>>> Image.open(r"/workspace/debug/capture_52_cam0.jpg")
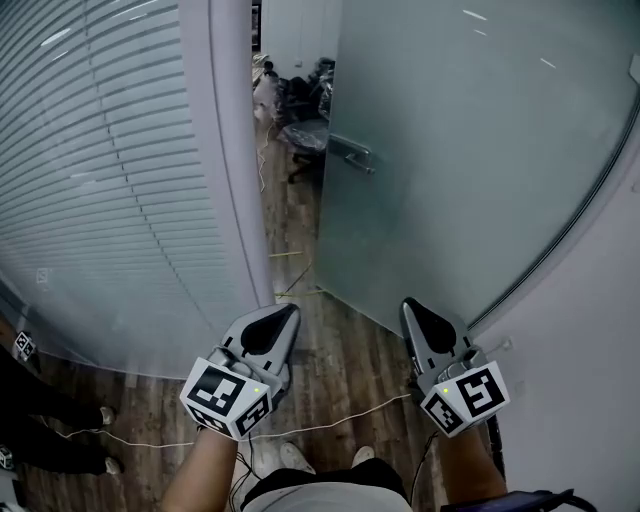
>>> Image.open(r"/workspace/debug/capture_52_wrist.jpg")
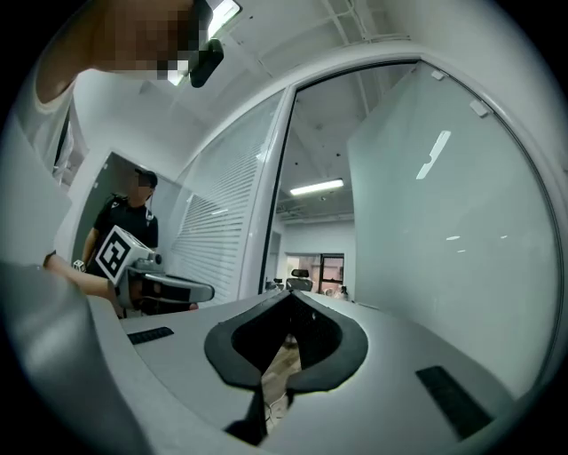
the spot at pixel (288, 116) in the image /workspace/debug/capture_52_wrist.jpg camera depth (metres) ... 0.549
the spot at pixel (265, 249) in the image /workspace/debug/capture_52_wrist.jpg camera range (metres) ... 0.369
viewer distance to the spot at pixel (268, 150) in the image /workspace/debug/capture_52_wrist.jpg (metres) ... 0.469
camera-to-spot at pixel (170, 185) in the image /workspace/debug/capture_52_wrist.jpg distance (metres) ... 1.667
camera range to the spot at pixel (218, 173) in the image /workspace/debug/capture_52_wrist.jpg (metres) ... 0.684
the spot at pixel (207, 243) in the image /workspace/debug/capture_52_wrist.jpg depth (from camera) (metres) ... 0.512
